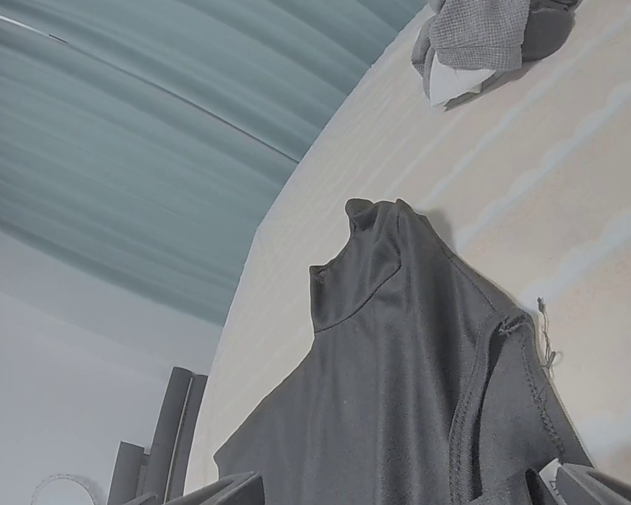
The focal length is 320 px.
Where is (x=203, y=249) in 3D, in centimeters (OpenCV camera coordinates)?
(-73.4, -3.4, 215.9)

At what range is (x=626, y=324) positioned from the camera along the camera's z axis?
8.9 cm

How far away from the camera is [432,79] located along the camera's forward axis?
0.331m

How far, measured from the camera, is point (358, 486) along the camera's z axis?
0.611 feet

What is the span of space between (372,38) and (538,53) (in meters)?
1.266

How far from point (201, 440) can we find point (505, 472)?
2.982 ft

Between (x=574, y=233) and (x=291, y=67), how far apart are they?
1509 mm

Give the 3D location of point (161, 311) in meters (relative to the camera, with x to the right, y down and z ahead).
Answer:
(-1.242, 0.423, 2.530)

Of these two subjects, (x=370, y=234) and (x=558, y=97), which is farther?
(x=370, y=234)

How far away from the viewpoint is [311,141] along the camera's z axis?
5.257ft

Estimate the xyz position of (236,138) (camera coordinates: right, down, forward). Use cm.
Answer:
(-40.5, -56.9, 164.5)

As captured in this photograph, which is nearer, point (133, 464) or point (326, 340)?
point (326, 340)

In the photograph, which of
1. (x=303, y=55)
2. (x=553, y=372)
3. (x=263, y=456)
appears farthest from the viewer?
(x=303, y=55)

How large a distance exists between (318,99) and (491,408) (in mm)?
1544

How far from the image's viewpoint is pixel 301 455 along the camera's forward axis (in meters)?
0.276

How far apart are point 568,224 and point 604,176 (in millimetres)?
35

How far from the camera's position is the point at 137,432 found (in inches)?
77.86

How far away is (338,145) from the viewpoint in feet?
2.681

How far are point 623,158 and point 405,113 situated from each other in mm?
379

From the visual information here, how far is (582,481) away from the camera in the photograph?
0.171 feet

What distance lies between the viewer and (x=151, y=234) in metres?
2.090

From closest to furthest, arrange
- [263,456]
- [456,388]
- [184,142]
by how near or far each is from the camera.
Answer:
1. [456,388]
2. [263,456]
3. [184,142]
